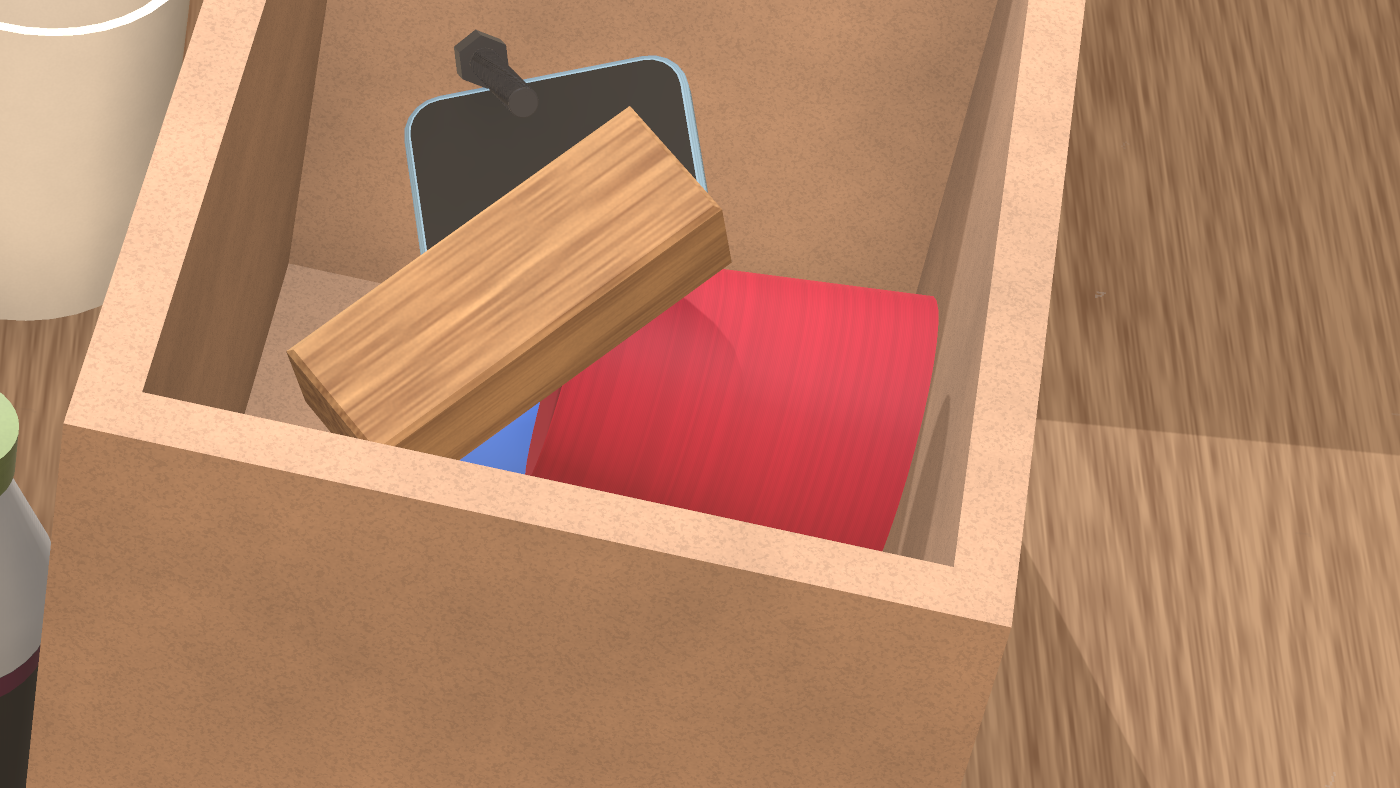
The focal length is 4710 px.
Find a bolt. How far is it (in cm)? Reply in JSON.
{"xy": [493, 72], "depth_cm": 119.5}
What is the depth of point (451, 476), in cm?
97.7
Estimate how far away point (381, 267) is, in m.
1.32
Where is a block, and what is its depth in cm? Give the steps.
Position in the image: (517, 297)
Opposite edges: (458, 228), (567, 381)
Size in pixels = √((567 − 458)² + (381 − 228)²) = 188 px
True size ≈ 4.3 cm
Depth = focal length × true size ÷ size in pixels = 4710 × 4.3 ÷ 188 = 107.7 cm
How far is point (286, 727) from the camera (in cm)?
102.6
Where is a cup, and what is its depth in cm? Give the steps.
Position in the image: (755, 407)
Opposite edges: (601, 358), (920, 426)
Size in pixels = √((920 − 601)² + (426 − 358)²) = 326 px
True size ≈ 7.4 cm
Depth = focal length × true size ÷ size in pixels = 4710 × 7.4 ÷ 326 = 106.9 cm
